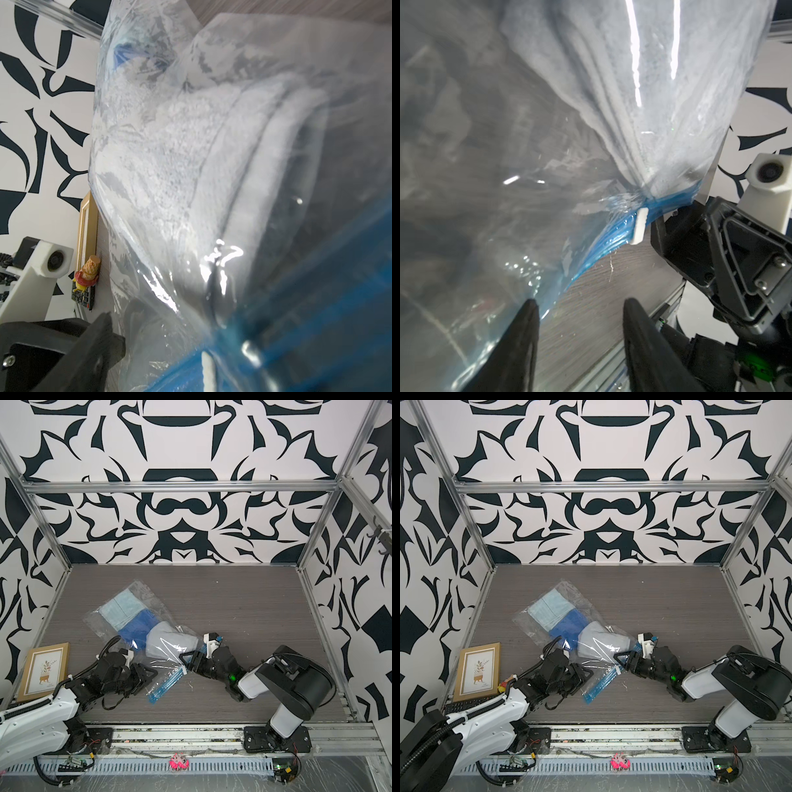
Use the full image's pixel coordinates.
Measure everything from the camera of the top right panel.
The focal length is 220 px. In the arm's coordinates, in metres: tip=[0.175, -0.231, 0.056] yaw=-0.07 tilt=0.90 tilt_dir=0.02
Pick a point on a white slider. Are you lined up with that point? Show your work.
White slider: at (639, 226)
Spot straight below the gripper: (517, 268)
Gap right in the image ~ 0.101 m
Gap up in the image ~ -0.014 m, after correcting for the viewing angle (in raw pixels, the point is above the landing spot)
Image right, in the arm's axes = (cos(yaw), sin(yaw)) = (cos(-0.07), sin(-0.07)) = (0.998, -0.070)
Image up, in the arm's axes = (-sin(yaw), cos(yaw)) = (0.070, 0.998)
Move = gap right * image right + gap up * image up = 0.101 * (0.998, -0.070) + (-0.014) * (0.070, 0.998) = (0.100, -0.021) m
Goal = tip + move = (0.175, -0.231) + (0.100, -0.021) = (0.275, -0.252) m
Length of the move = sqrt(0.100**2 + (-0.021)**2) = 0.102 m
Lined up (within 0.02 m)? 0.102 >= 0.02, so no
